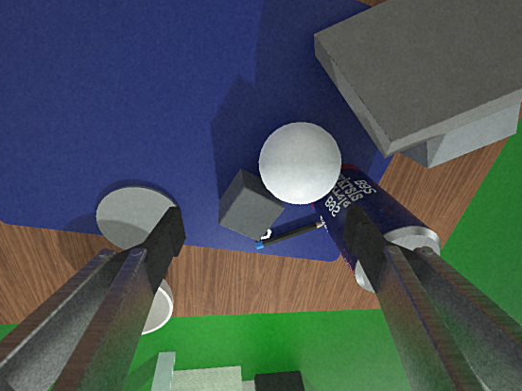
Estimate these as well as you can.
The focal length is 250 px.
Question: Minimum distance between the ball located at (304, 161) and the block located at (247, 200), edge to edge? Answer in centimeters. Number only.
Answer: 0.5

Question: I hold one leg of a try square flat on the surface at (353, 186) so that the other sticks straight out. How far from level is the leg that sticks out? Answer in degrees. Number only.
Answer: 0

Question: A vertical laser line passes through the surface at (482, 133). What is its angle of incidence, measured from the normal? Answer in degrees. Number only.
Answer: 0

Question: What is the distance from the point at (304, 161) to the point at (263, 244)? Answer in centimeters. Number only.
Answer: 14.6

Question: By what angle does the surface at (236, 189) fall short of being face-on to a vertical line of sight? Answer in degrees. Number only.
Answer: 89

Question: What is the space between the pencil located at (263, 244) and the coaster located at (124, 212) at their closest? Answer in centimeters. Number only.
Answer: 8.8

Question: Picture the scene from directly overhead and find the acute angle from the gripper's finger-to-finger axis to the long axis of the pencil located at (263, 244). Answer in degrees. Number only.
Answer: 17

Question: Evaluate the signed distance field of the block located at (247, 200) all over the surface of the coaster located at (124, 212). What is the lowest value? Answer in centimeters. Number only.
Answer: 4.4

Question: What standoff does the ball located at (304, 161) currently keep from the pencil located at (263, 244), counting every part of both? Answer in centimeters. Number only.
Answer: 6.7

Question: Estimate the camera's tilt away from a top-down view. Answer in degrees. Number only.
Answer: 31

